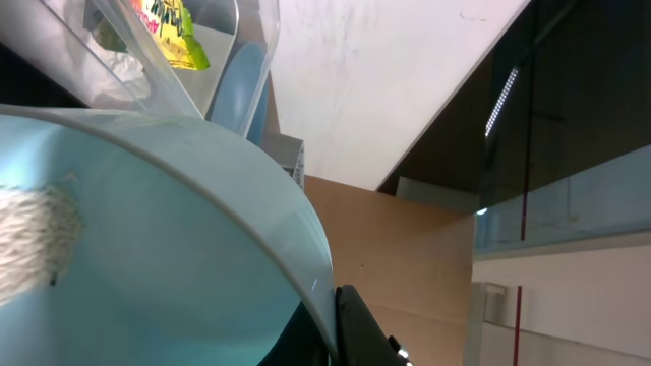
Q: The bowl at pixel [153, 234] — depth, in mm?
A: 125
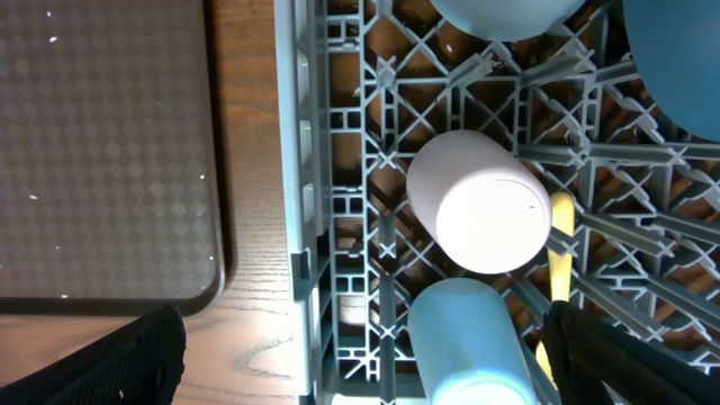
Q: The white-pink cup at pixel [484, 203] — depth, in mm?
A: 175
